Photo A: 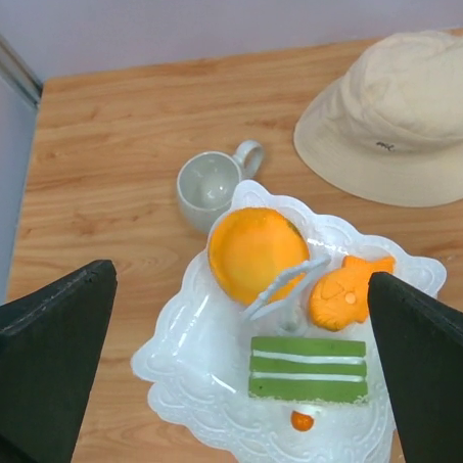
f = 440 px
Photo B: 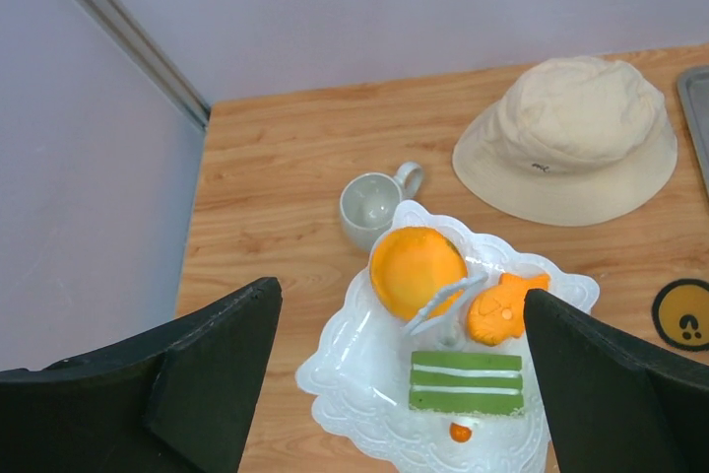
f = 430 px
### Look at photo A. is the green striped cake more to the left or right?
right

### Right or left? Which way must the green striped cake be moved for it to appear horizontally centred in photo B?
left

